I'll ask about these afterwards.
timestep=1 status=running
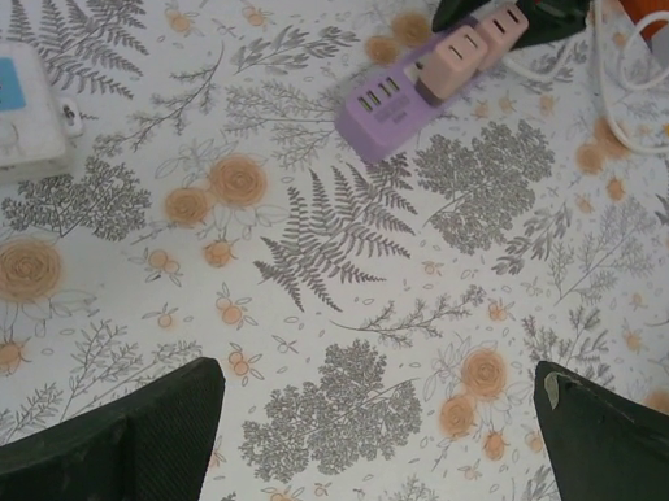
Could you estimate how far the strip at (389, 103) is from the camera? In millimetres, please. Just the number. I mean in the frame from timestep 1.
392
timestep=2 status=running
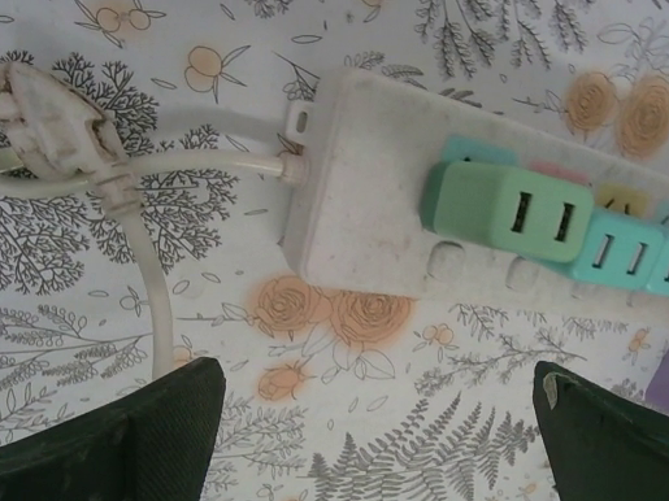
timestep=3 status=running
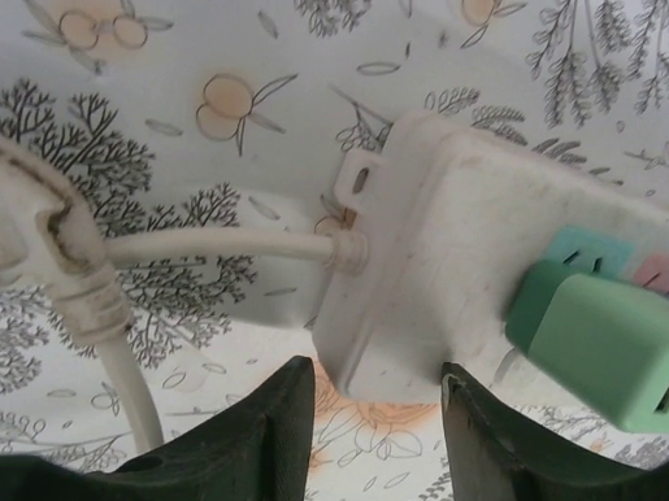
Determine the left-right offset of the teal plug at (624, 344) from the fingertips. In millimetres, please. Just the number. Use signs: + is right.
54
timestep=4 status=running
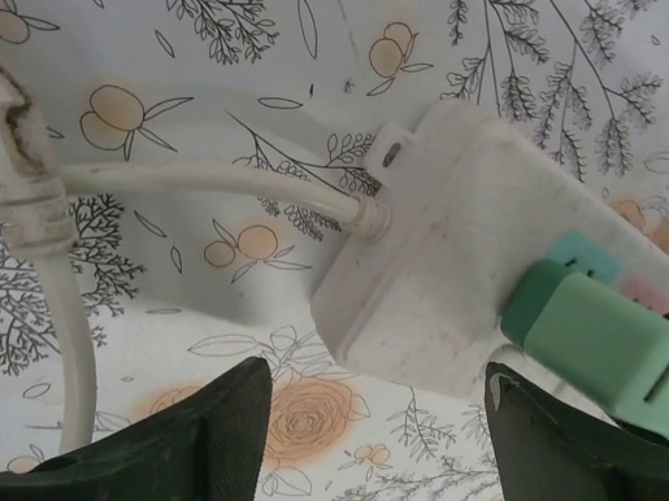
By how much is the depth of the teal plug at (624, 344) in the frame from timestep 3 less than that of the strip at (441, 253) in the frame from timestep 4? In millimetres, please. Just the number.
22
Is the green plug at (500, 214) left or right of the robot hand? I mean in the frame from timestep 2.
right
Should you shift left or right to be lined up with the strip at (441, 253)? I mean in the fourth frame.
right
